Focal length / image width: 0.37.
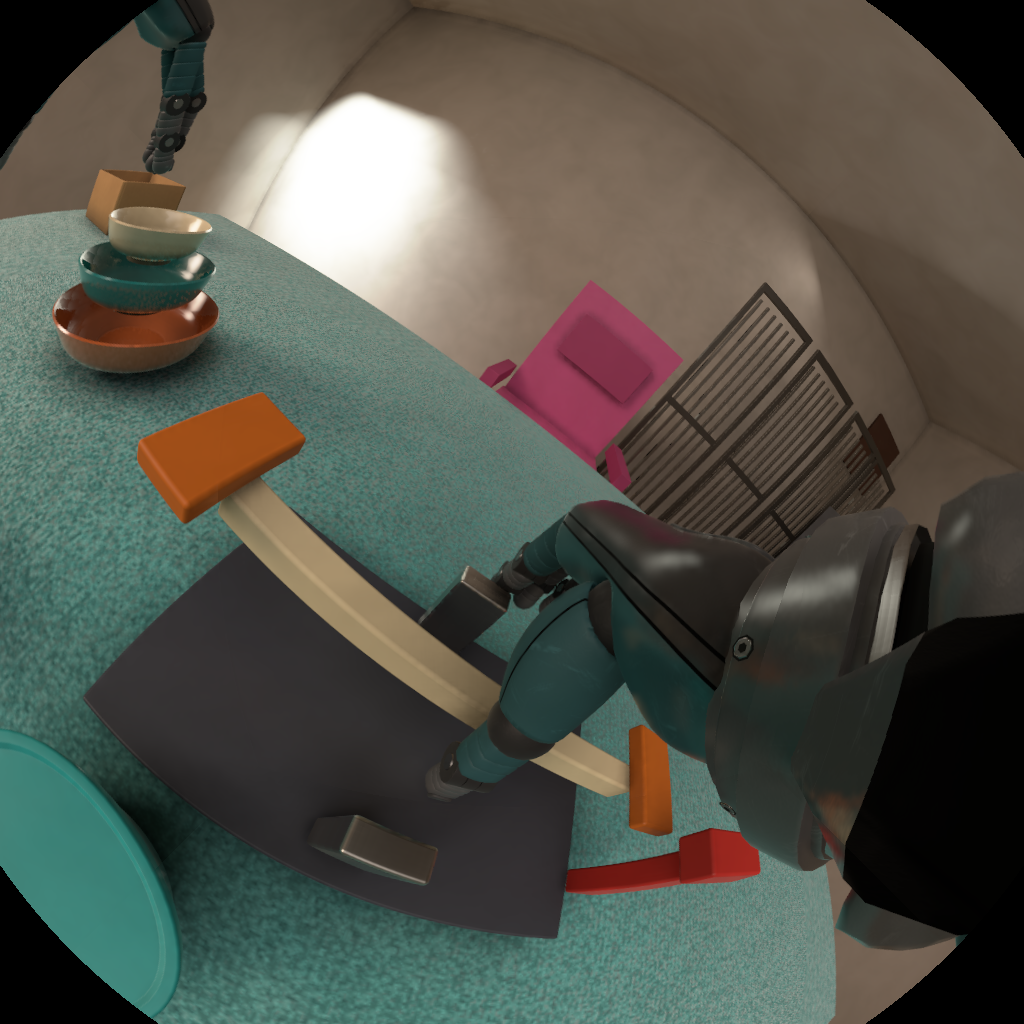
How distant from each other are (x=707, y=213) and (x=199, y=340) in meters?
2.92

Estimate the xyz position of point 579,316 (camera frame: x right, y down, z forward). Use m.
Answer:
(0.281, -0.813, 1.399)

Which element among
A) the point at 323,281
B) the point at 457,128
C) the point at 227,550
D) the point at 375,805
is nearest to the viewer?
the point at 375,805

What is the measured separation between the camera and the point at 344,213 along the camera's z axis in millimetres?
2102

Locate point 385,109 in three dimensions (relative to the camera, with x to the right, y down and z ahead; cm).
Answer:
(-100.7, -320.3, 160.5)

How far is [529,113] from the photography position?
1.58m

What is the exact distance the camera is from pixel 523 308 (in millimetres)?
2331

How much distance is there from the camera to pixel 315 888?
9.2 centimetres

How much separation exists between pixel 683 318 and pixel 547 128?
5.661 ft

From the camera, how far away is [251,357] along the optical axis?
13.13 inches

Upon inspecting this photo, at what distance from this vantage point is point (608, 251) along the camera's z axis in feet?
6.69

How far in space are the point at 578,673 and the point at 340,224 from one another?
3.41 m

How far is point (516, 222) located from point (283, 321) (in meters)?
2.37

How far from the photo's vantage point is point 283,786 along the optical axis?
110 millimetres

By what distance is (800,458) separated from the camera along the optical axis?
1.85m

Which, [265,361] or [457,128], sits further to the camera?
[457,128]

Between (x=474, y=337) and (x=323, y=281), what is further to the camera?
(x=474, y=337)

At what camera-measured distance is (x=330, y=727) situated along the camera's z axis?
14.5cm

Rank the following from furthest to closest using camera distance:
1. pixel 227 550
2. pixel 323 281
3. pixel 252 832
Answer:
pixel 323 281, pixel 227 550, pixel 252 832

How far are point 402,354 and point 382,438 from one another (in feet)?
1.00

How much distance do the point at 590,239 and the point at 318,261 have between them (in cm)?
215.2

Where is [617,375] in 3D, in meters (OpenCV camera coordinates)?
(0.439, -0.568, 1.450)
